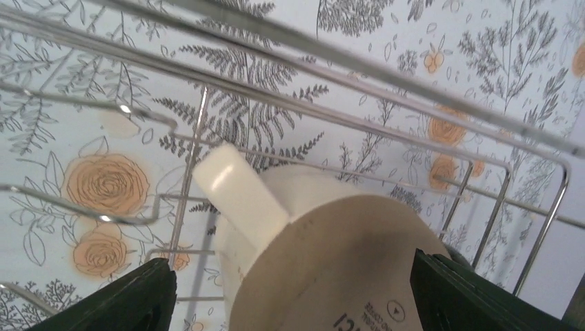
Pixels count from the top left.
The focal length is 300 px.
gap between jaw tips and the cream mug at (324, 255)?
1.0 cm

